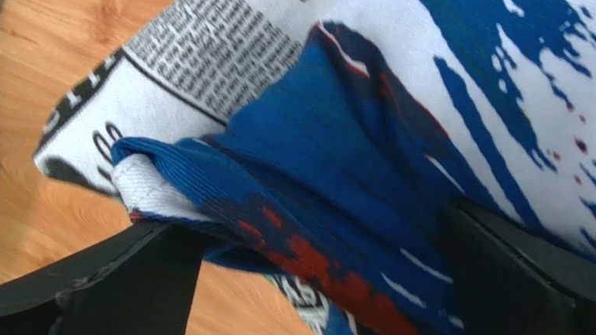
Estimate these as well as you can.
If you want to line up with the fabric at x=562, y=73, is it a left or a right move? I'd say right.
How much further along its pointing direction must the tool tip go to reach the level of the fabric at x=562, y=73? 0.4 in along the approach axis.
